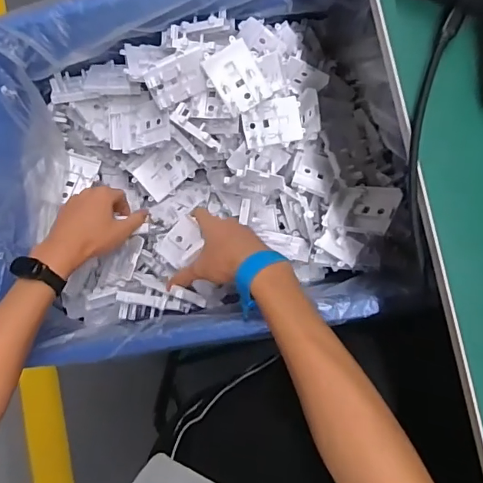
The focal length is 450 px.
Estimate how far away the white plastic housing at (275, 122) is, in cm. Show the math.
Edges: (242, 129), (301, 119)
Real size: about 8.1 cm
Size in pixels = sqrt((301 - 242)^2 + (129 - 119)^2) = 60 px
Distance from the camera = focal length * real size / size in pixels = 450 * 8.1 / 60 = 60.8 cm
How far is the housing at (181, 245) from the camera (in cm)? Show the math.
Edges: (163, 260), (198, 225)
Real size: about 6.1 cm
Size in pixels = sqrt((198 - 163)^2 + (260 - 225)^2) = 49 px
Distance from the camera = focal length * real size / size in pixels = 450 * 6.1 / 49 = 56.0 cm
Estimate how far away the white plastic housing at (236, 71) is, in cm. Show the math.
Edges: (219, 50), (255, 106)
Real size: about 8.4 cm
Size in pixels = sqrt((255 - 219)^2 + (106 - 50)^2) = 67 px
Distance from the camera = focal length * real size / size in pixels = 450 * 8.4 / 67 = 56.4 cm
